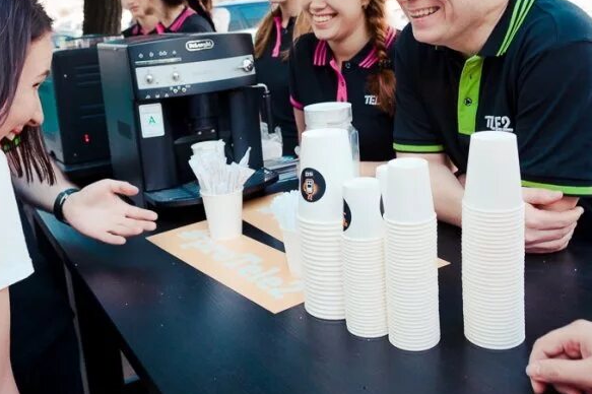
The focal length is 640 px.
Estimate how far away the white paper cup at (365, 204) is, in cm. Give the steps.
Endpoints: (363, 176), (363, 239)
Real size ≈ 11.6 cm
Size in pixels = 239 - 176 = 63 px
Depth = focal length × real size / size in pixels = 640 × 11.6 / 63 = 117.8 cm
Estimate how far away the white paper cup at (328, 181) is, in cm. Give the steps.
Endpoints: (329, 128), (327, 223)
Real size ≈ 19.3 cm
Size in pixels = √((329 - 327)² + (223 - 128)²) = 95 px
Depth = focal length × real size / size in pixels = 640 × 19.3 / 95 = 130.0 cm
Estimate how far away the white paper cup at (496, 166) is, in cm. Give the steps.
Endpoints: (493, 130), (493, 212)
Real size ≈ 14.0 cm
Size in pixels = 212 - 130 = 82 px
Depth = focal length × real size / size in pixels = 640 × 14.0 / 82 = 109.3 cm
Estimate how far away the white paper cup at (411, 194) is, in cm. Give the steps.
Endpoints: (408, 157), (408, 223)
Real size ≈ 11.5 cm
Size in pixels = 223 - 157 = 66 px
Depth = focal length × real size / size in pixels = 640 × 11.5 / 66 = 111.5 cm
